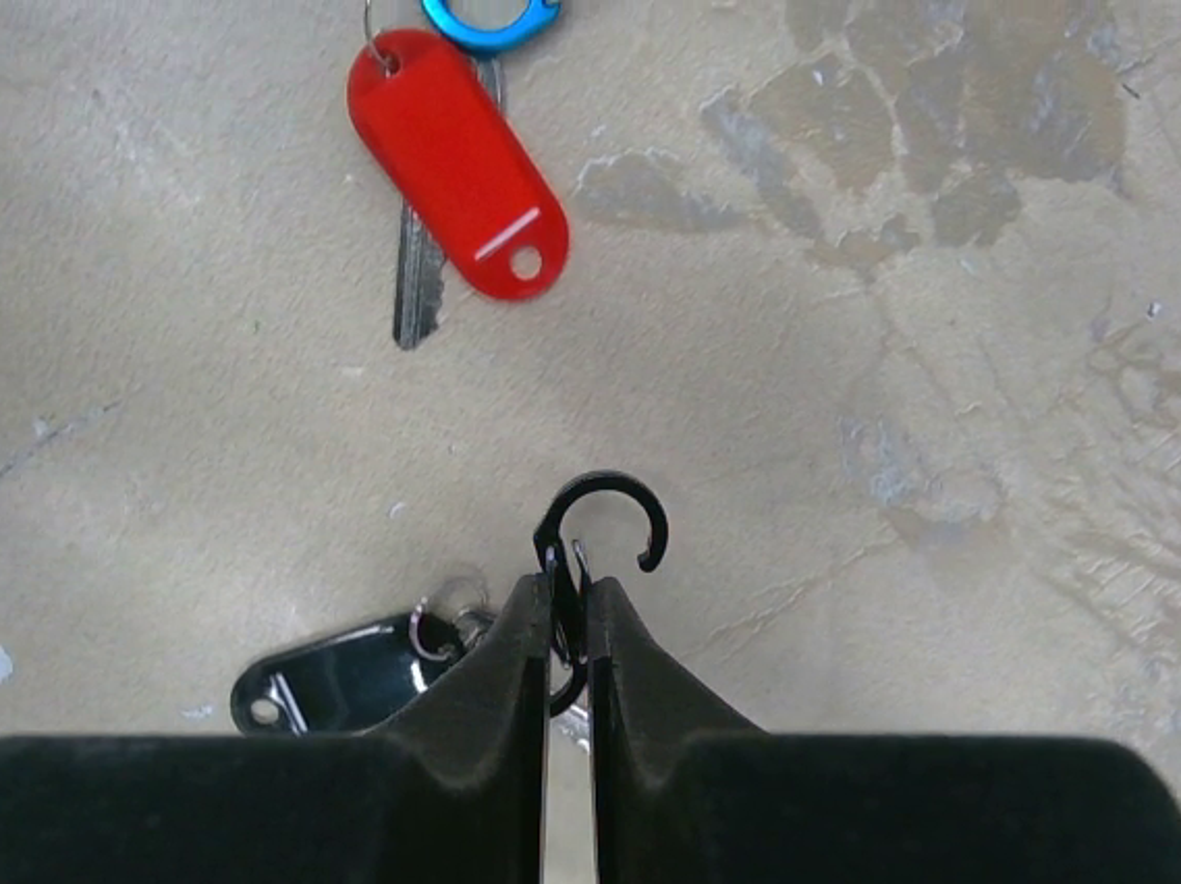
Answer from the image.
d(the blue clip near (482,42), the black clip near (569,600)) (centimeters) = 9
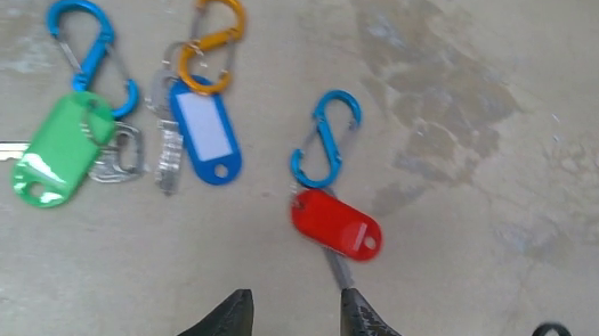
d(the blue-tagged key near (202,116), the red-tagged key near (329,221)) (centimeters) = 7
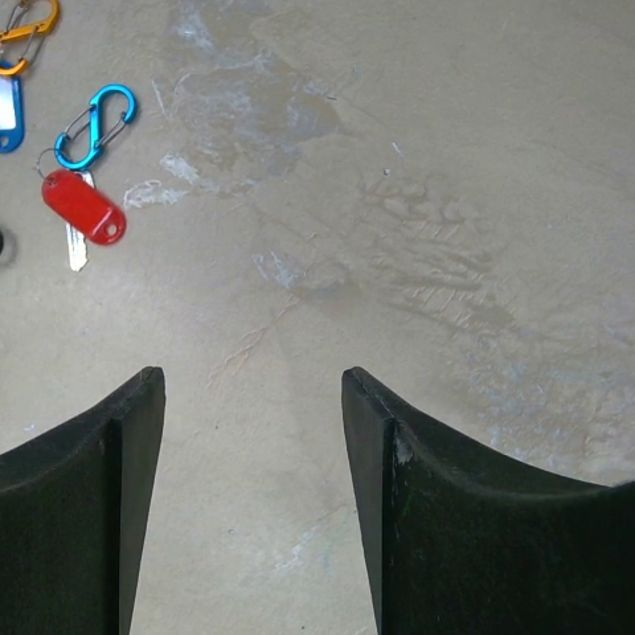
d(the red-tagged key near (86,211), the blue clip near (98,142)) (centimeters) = 4
